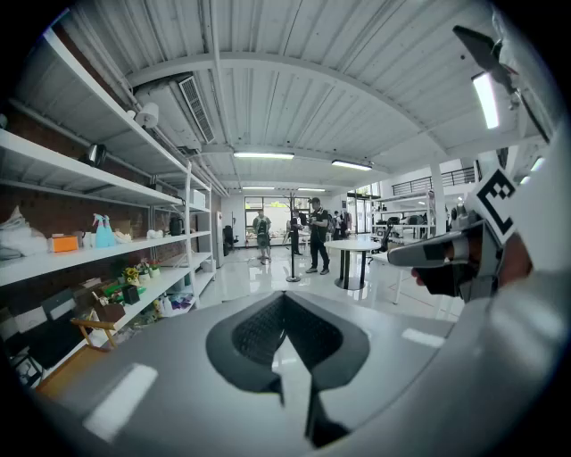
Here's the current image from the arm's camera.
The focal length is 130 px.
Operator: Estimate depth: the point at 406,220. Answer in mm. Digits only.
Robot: 2993
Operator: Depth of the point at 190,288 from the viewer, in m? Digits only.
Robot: 1.679
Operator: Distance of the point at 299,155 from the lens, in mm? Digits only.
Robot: 2805
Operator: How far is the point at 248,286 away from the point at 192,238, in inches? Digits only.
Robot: 73.6
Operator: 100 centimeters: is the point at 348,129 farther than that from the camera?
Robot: yes
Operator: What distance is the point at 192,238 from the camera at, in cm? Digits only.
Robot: 286.2
